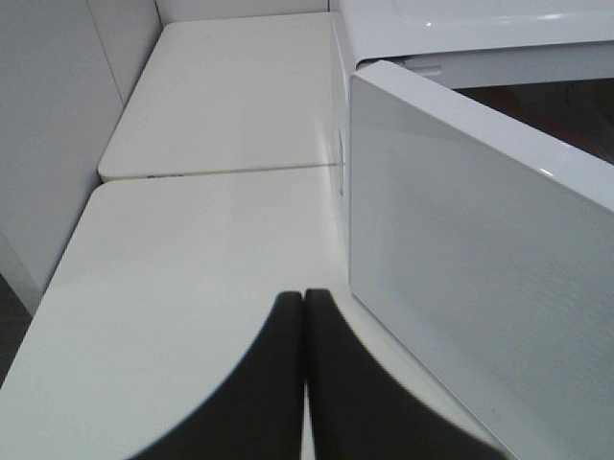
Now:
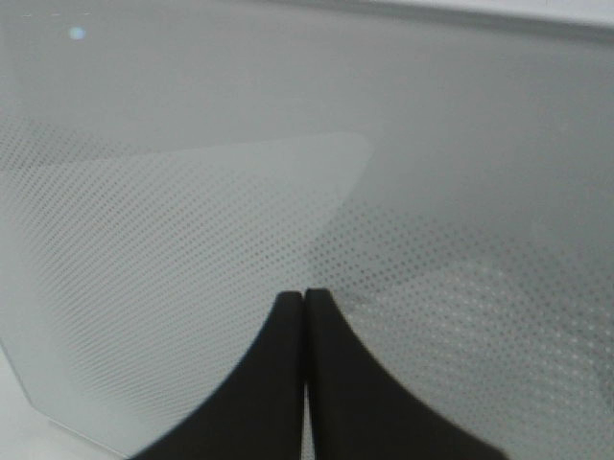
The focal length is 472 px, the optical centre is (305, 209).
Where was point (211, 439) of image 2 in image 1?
on the gripper
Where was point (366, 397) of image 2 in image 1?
on the gripper
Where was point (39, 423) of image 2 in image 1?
[352, 295]
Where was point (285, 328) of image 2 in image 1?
on the gripper
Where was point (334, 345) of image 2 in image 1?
on the gripper
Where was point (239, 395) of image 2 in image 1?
on the gripper
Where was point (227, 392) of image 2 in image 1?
on the gripper
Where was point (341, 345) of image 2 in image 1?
on the gripper
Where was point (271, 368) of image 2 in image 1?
on the gripper
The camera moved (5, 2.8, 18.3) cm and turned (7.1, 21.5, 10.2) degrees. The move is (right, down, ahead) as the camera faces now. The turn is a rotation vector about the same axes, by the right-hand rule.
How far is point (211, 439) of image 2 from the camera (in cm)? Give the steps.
Same point in image 1: it moves with the camera, so can't triangulate
Estimated depth ≈ 6.3 cm
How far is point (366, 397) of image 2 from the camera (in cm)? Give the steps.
Same point in image 1: it moves with the camera, so can't triangulate
Estimated depth ≈ 7.3 cm
